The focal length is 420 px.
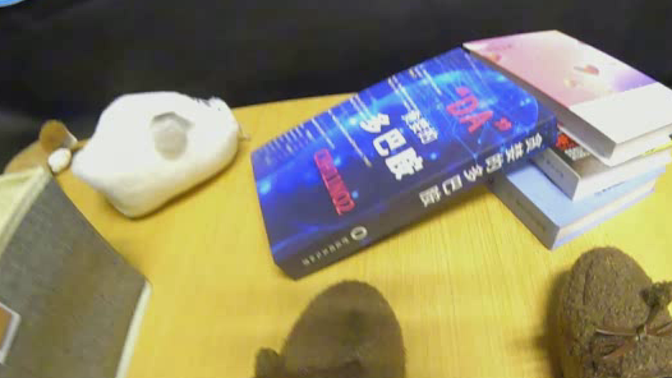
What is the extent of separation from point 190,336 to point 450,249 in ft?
0.797

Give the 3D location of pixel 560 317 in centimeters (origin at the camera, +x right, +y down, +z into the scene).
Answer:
(15.0, 9.7, 24.0)

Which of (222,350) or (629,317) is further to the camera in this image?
(222,350)

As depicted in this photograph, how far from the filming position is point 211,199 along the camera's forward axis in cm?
46.8

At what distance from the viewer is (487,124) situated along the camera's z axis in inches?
13.26

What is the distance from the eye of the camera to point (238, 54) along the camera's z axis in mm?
634

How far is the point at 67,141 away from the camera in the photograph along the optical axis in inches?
25.11

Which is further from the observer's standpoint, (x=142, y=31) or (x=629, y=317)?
(x=142, y=31)

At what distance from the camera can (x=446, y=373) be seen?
260 millimetres

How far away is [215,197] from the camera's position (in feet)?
1.545

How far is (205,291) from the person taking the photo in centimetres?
36.3

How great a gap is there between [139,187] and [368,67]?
0.416 meters

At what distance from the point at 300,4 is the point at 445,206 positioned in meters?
0.418

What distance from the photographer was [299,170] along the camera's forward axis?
39.5 cm

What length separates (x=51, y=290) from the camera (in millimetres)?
251

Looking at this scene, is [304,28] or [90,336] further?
[304,28]

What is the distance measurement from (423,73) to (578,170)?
20.5cm

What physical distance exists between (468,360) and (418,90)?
298mm

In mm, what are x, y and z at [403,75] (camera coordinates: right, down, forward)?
(70, -145, 446)

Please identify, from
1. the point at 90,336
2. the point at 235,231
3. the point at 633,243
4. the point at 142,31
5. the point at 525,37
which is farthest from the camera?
the point at 142,31

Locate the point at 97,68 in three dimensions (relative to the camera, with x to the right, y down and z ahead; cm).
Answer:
(-42.8, -25.8, 63.4)

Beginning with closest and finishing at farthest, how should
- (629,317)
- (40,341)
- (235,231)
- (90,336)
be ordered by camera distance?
(629,317)
(40,341)
(90,336)
(235,231)

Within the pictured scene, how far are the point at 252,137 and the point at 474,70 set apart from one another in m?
0.304
